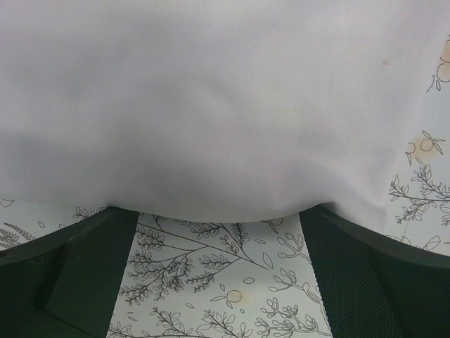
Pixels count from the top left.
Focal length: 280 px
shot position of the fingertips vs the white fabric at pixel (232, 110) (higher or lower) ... Lower.
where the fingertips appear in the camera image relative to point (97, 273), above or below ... Above.
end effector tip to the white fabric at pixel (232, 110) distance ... 2.0in.
